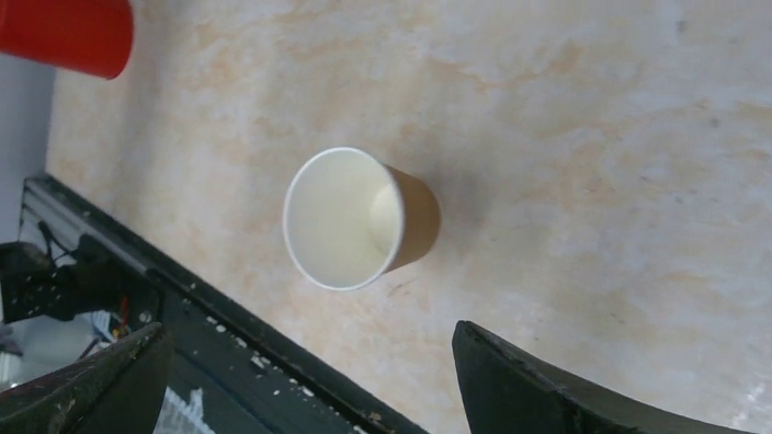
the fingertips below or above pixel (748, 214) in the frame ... below
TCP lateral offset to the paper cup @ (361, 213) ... 33 millimetres to the right
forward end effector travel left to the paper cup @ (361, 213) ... 192 millimetres
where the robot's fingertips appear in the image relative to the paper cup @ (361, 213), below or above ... below
